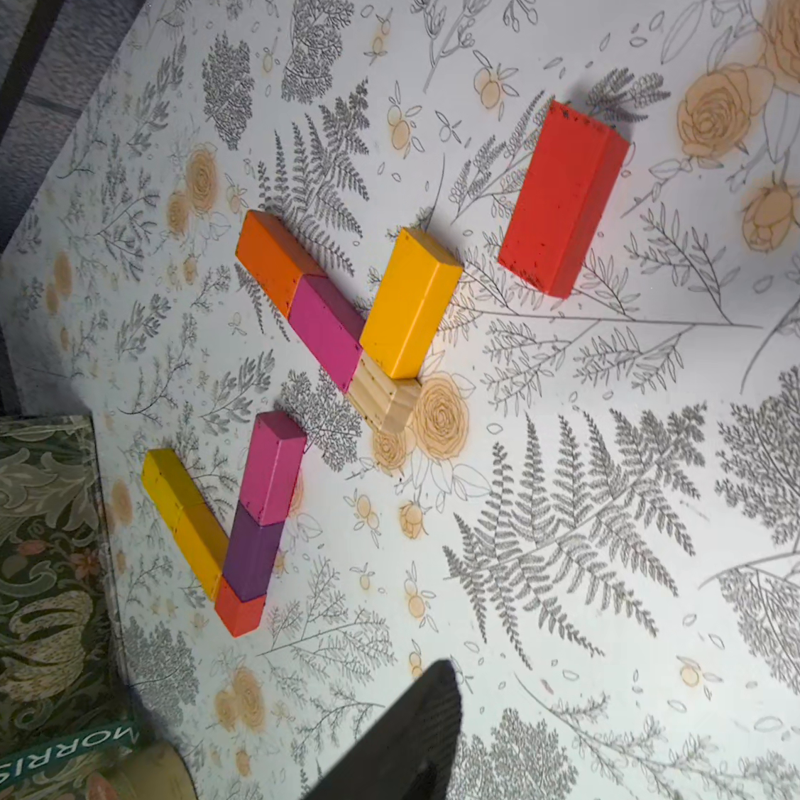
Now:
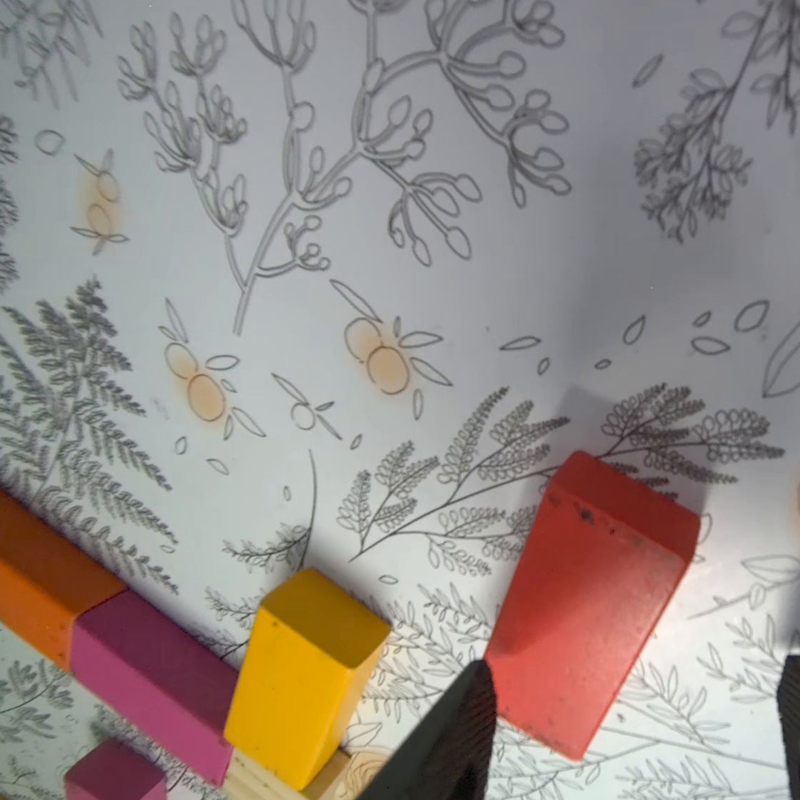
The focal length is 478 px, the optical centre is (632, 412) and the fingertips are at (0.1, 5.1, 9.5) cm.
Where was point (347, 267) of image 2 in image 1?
[481, 42]
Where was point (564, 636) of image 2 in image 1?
[547, 199]
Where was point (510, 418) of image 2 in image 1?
[543, 108]
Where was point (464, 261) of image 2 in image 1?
[534, 25]
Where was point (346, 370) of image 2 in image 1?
[471, 100]
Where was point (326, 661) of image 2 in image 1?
[427, 256]
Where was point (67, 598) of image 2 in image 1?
[300, 266]
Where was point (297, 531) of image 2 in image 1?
[427, 211]
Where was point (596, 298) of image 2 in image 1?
[589, 29]
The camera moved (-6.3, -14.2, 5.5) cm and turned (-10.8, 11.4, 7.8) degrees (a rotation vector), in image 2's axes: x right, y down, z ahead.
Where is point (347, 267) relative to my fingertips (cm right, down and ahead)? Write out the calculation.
Same point in image 1: (481, 42)
Lens distortion: small, but non-square pixels can throw off triangulation
Depth by eye ≈ 10.1 cm
Right of the camera ≈ -6.0 cm
Down from the camera ≈ -2.9 cm
Offset = (right, down, depth) - fingertips = (-6.0, -2.9, 10.1) - (0.1, 5.1, 9.5) = (-6.1, -8.0, 0.6) cm
Is that point where the fingertips would close? no
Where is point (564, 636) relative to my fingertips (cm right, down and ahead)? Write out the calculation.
Same point in image 1: (547, 199)
Lens distortion: small
Corrected for the turn = (547, 199) rotated by (10.8, -11.4, -7.8) degrees = (386, 83)
Shift in y = 83 - 636 = -553 px
Pixels from centre = 83 - 412 = -329 px
Depth = (focal length · move down - pixels from centre · move ahead) / shift = (478 · (-14.2) - (-329) · 5.5) / (-553) = (-6787.6 - (-1809.5)) / (-553) = -4978.1 / (-553) = 9.0 cm
Right of the camera ≈ -1.3 cm
Down from the camera ≈ 3.9 cm
Offset = (right, down, depth) - fingertips = (-1.3, 3.9, 9.0) - (0.1, 5.1, 9.5) = (-1.4, -1.2, -0.5) cm
Is that point where the fingertips would close? maybe
